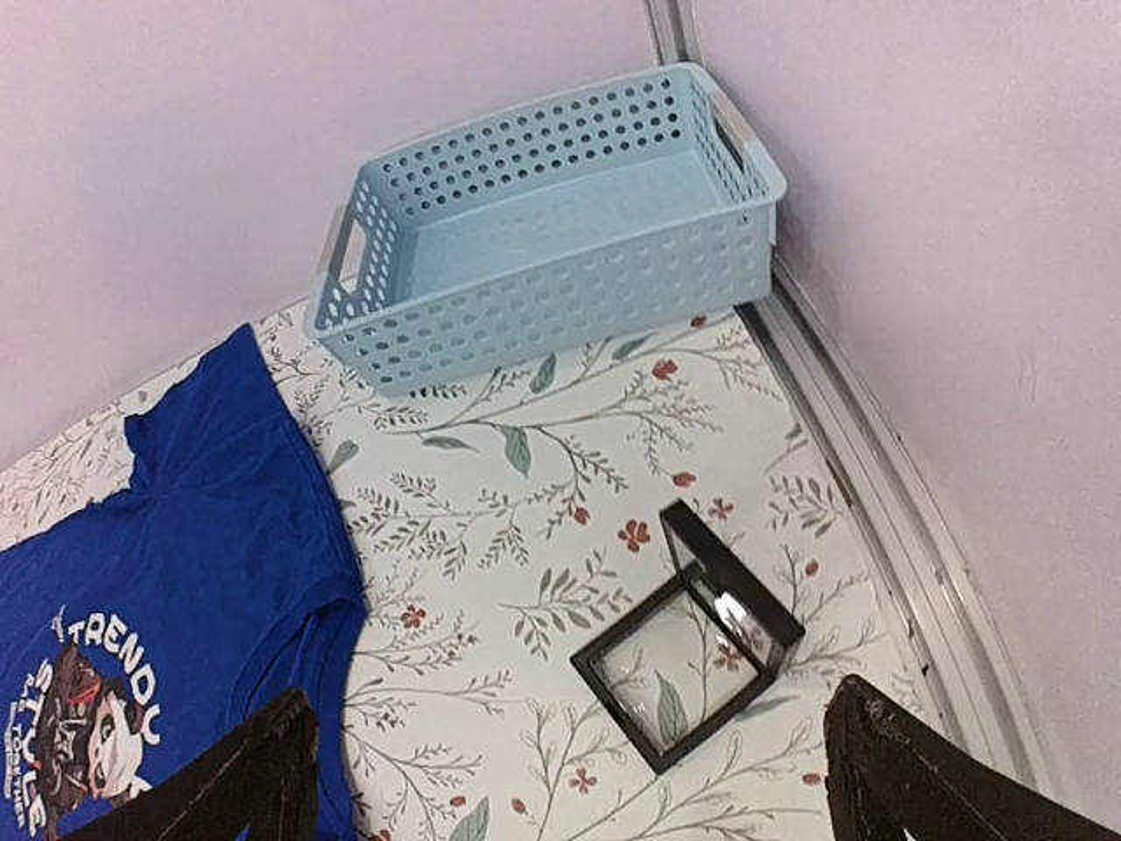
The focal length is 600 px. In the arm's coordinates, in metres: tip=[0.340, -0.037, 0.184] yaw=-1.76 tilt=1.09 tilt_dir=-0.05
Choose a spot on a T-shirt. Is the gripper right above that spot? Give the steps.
T-shirt: at (200, 594)
Where the gripper would land: (676, 761)
Gap right in the image ≈ -0.313 m
Gap up in the image ≈ 0.100 m
Image right, in the arm's axes = (cos(yaw), sin(yaw)) = (cos(-1.76), sin(-1.76)) = (-0.188, -0.982)
Image up, in the arm's axes = (-sin(yaw), cos(yaw)) = (0.982, -0.188)
Move = gap right · image right + gap up · image up = -0.313 · (-0.188, -0.982) + 0.100 · (0.982, -0.188) = (0.157, 0.289) m
Target = tip + move = (0.340, -0.037) + (0.157, 0.289) = (0.497, 0.252) m
Distance to move = √(0.157² + 0.289²) = 0.329 m
Lined up (within 0.02 m)? 0.329 ≥ 0.02, so no
